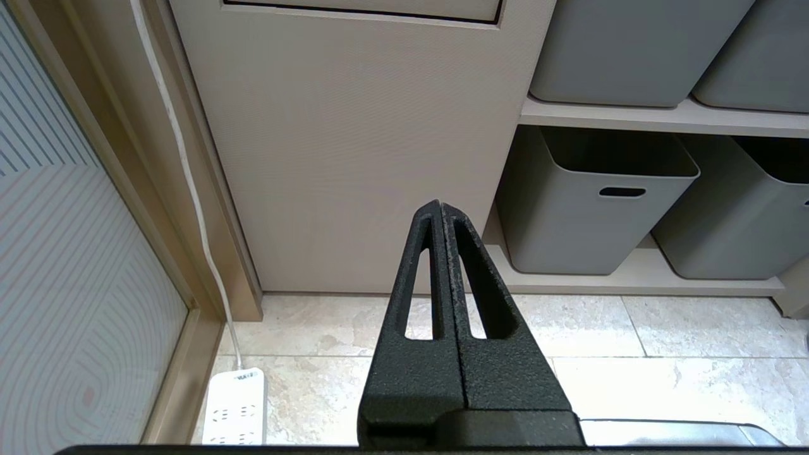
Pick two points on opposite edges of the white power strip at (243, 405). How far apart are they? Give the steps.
Actual span ~ 9.7 cm
Edge pixels: (206, 405), (265, 406)
Span in pixels = sqrt((265 - 206)**2 + (406 - 405)**2) = 59 px
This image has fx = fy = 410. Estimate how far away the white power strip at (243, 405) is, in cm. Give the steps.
Distance from the camera = focal length * actual span / span in pixels = 410 * 9.7 / 59 = 67.4 cm
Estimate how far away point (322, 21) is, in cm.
44.0
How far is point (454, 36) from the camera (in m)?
0.459
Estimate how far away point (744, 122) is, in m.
0.583
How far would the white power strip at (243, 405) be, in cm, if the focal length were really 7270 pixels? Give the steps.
Distance from the camera = focal length * actual span / span in pixels = 7270 * 9.7 / 59 = 1195.2 cm
